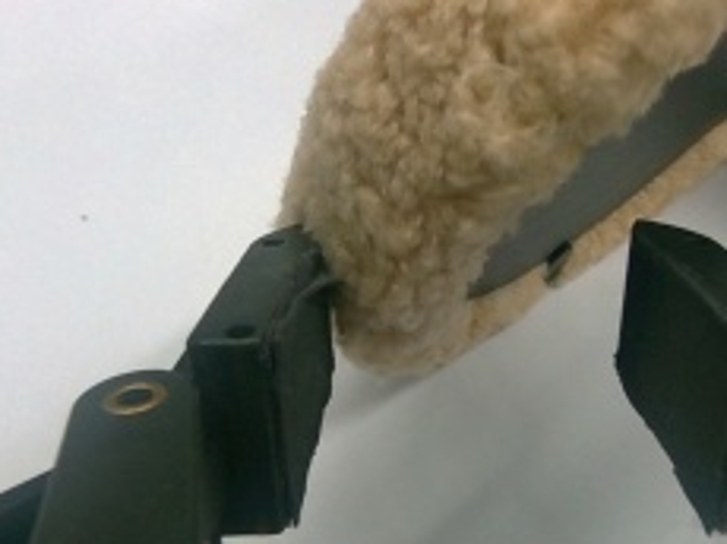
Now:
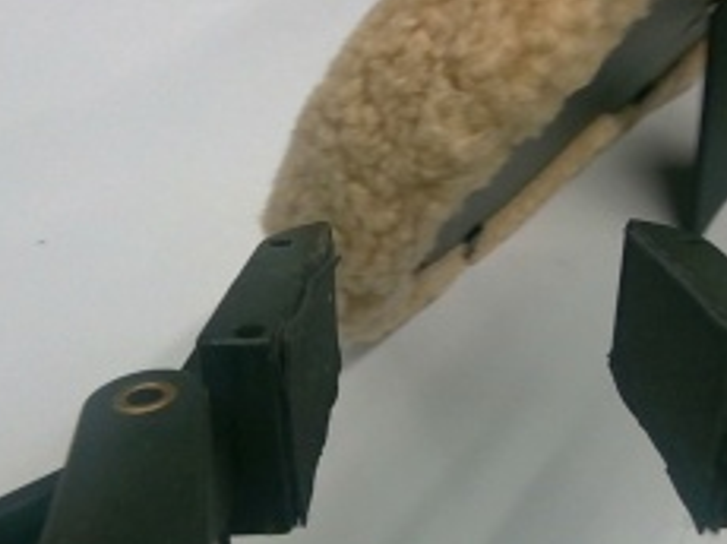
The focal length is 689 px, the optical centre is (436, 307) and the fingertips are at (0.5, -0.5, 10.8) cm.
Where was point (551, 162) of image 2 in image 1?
[663, 171]
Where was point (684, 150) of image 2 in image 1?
out of view
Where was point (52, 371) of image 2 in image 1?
[78, 366]
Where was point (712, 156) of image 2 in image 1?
out of view
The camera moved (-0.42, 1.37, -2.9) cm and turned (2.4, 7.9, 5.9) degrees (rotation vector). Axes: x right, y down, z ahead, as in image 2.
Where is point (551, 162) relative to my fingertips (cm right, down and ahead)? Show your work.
Same point in image 1: (663, 171)
Lens distortion: small
Without the rotation = (663, 171) rotated by (-2.4, -7.9, -5.9) degrees = (548, 188)
Disparity in y = 188 - 162 = 26 px
Pixels from centre = 188 - 307 = -119 px
Depth = (focal length * move down - pixels from centre * move ahead) / disparity = (689 * 1.37 - (-119) * (-2.9)) / 26 = (943.93 - 345.1) / 26 = 598.83 / 26 = 23.0 cm
Right of the camera = (x - centre x) * depth / focal length = (551 - 436) * 23.0 / 689 = 3.8 cm
Down from the camera = (y - centre y) * depth / focal length = (162 - 307) * 23.0 / 689 = -4.8 cm
Offset = (right, down, depth) - fingertips = (3.8, -4.8, 23.0) - (0.5, -0.5, 10.8) = (3.3, -4.3, 12.2) cm
Would closing now pinch that exact spot? no
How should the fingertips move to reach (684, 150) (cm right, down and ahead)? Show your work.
Same point in image 1: out of view, so can't triangulate
Depth: about 25.2 cm
Right of the camera = (x - centre x) * depth / focal length = (684 - 436) * 25.2 / 689 = 9.1 cm
Down from the camera = (y - centre y) * depth / focal length = (150 - 307) * 25.2 / 689 = -5.7 cm
Offset = (right, down, depth) - fingertips = (9.1, -5.7, 25.2) - (0.5, -0.5, 10.8) = (8.6, -5.2, 14.4) cm
Would closing now pinch that exact spot? no
